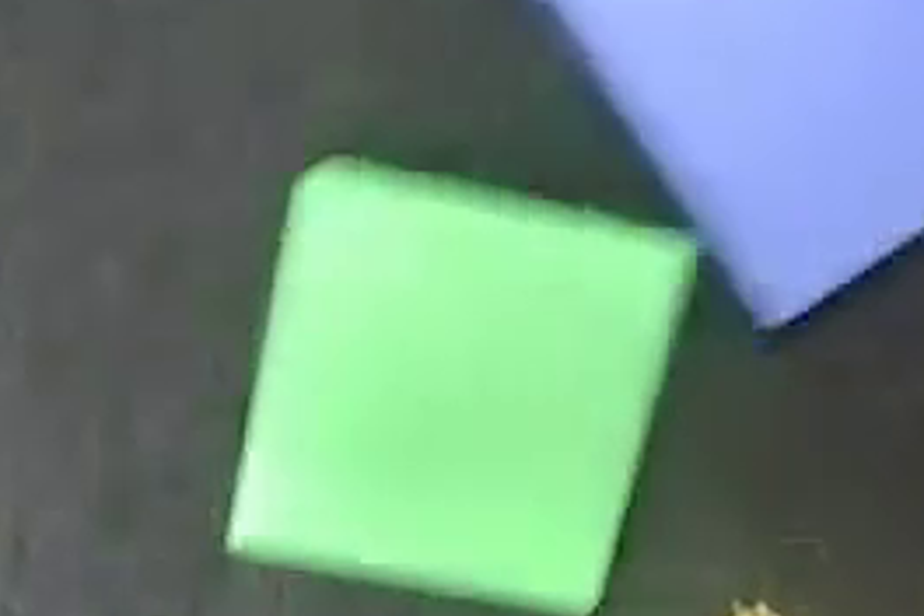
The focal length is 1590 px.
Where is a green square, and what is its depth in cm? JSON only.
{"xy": [463, 362], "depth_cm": 13.7}
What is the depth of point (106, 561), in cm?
15.2
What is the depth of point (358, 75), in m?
0.141
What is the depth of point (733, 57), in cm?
13.3
